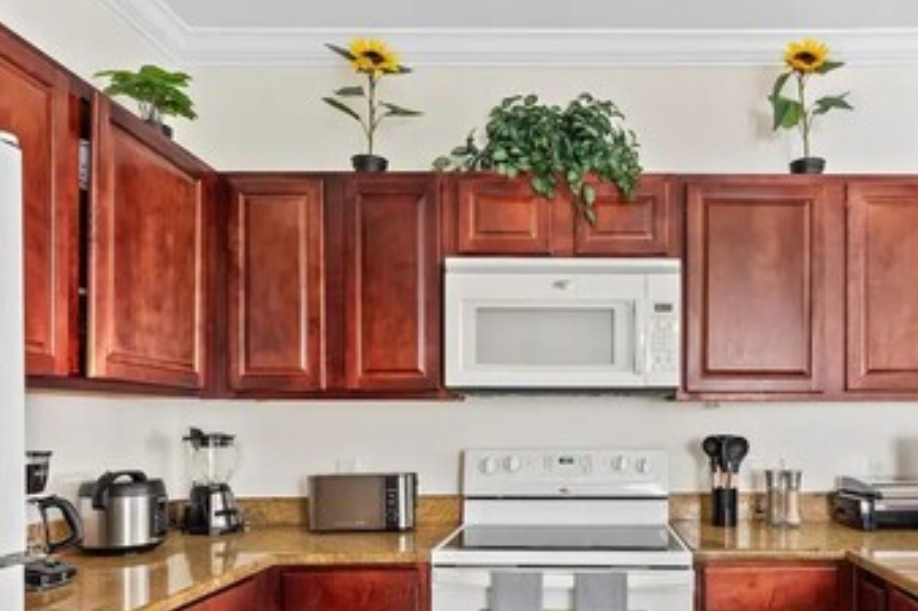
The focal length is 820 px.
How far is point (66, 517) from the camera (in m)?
1.899
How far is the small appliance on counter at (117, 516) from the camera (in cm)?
225.8
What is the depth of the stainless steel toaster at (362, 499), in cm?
278.1
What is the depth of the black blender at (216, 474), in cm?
277.1
